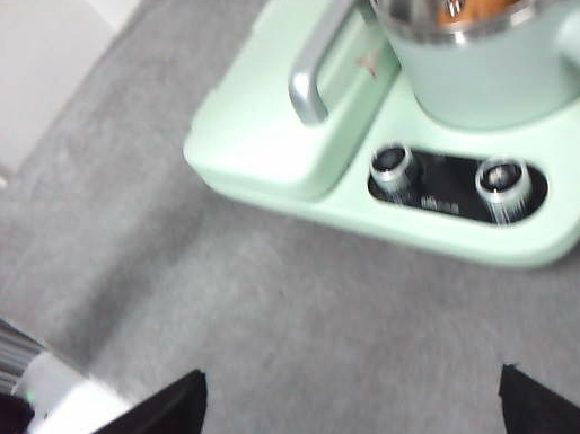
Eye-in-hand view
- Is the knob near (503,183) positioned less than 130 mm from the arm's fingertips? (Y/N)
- N.
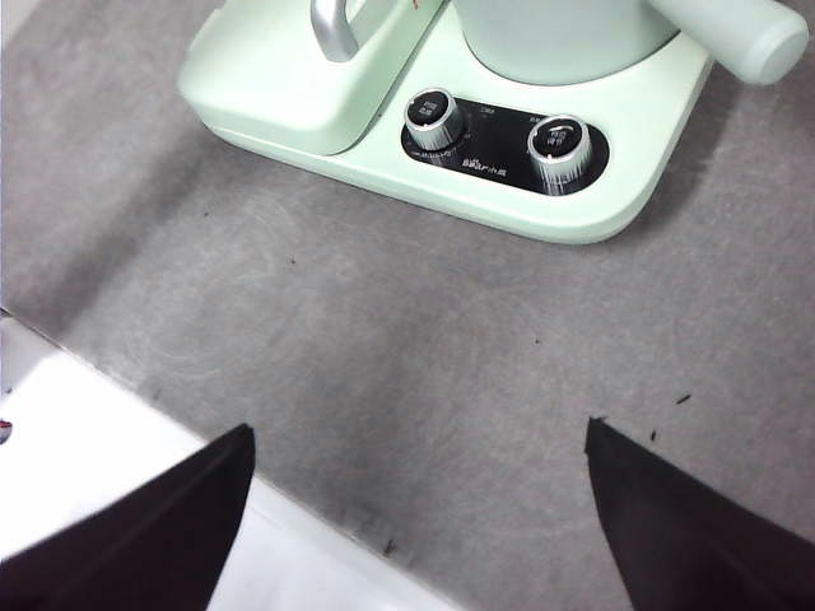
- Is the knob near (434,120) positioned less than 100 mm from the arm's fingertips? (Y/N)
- N.
